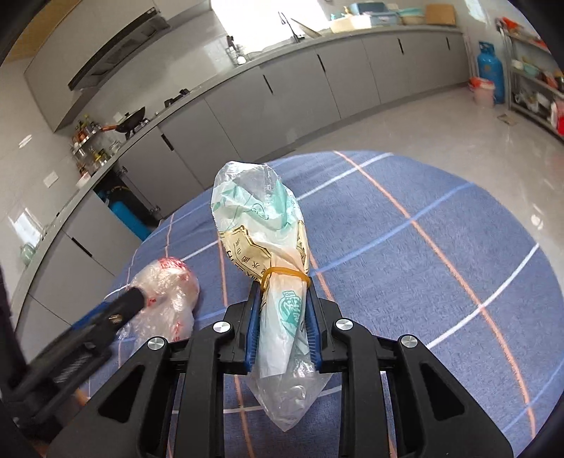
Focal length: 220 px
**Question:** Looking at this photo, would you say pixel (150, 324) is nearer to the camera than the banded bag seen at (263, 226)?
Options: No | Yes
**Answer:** No

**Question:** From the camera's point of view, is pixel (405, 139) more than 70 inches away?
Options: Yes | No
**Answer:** No

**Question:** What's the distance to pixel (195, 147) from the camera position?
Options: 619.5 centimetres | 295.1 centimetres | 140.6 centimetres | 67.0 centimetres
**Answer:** 140.6 centimetres

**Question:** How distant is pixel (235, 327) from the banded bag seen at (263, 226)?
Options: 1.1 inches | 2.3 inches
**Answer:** 2.3 inches

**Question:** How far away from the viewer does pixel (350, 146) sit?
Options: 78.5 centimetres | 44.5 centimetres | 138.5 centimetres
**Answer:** 138.5 centimetres

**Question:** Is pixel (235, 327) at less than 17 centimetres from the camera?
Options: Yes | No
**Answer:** Yes

